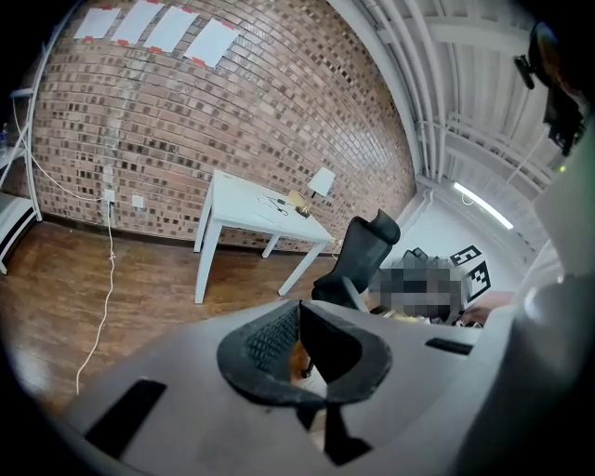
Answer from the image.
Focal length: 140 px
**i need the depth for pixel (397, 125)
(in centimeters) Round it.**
132 centimeters

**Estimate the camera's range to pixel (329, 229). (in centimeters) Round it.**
200 centimeters

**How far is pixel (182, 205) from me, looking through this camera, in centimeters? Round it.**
88 centimeters

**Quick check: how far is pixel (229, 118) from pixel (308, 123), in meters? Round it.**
0.59 meters

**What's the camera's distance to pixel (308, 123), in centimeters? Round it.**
94 centimeters

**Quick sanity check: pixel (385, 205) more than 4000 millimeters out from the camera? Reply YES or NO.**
NO

